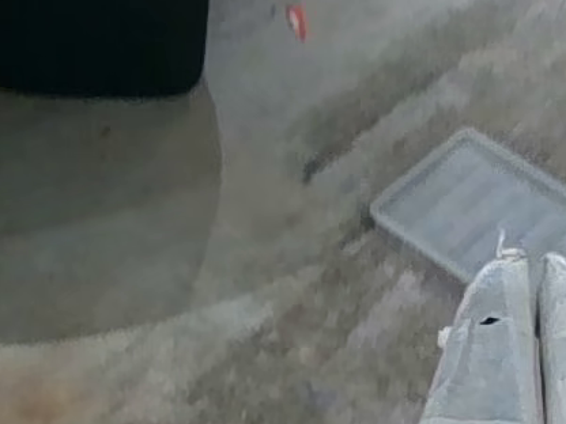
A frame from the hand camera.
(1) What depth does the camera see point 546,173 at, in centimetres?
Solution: 100.8
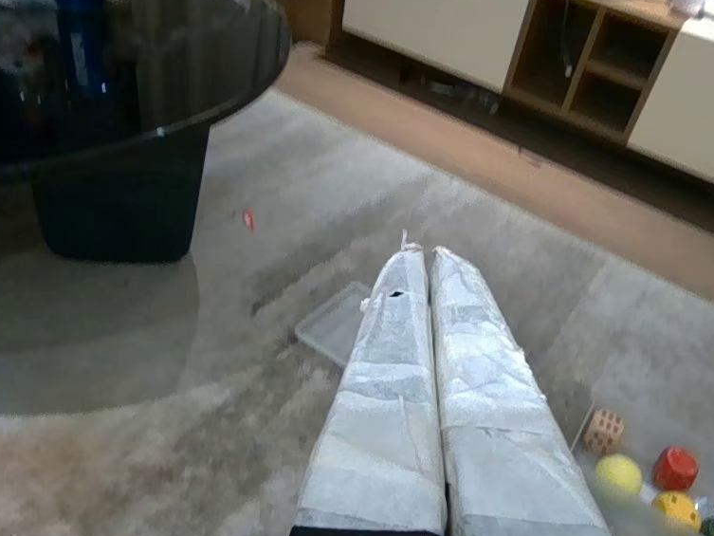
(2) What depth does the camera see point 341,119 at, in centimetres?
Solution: 172.6
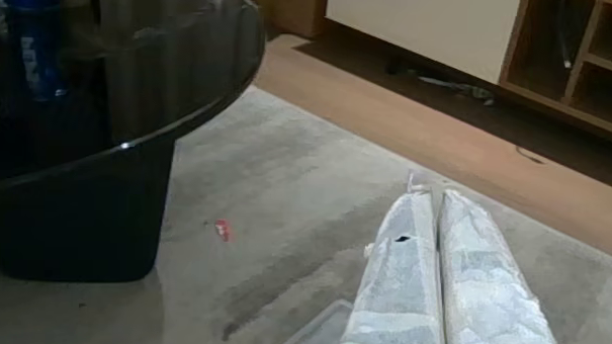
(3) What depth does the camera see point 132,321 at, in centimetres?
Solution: 101.5
